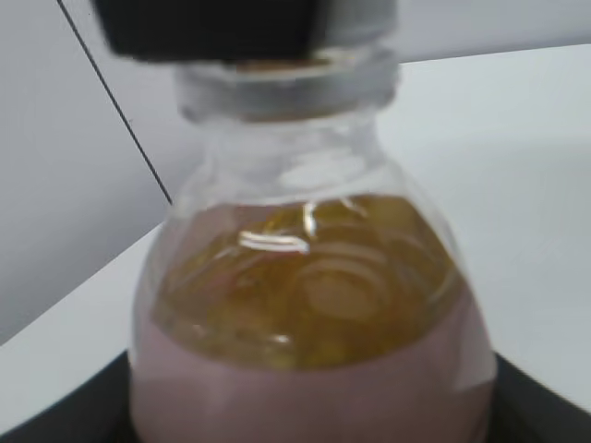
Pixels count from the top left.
farther object (the surface at x=404, y=98 | the surface at x=498, y=187): The surface at x=404, y=98
further back: the surface at x=30, y=48 or the surface at x=480, y=219: The surface at x=30, y=48
more distant: the surface at x=67, y=375 or the surface at x=560, y=268: The surface at x=67, y=375
